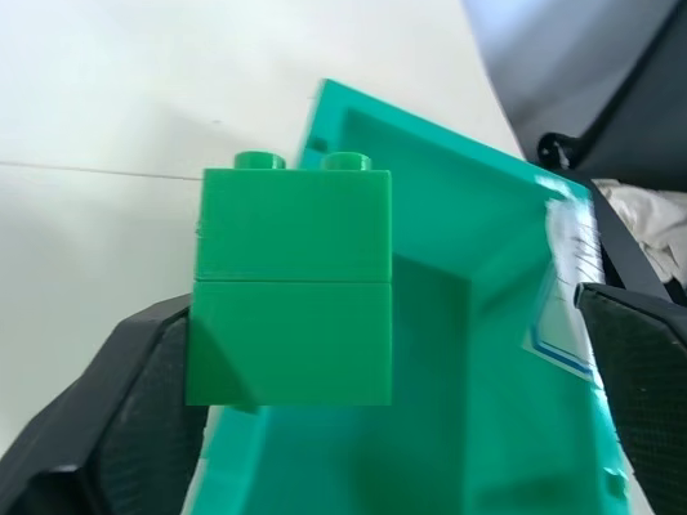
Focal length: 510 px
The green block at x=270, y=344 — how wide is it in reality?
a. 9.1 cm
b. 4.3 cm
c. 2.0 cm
c
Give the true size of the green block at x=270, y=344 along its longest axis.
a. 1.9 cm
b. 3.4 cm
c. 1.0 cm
b
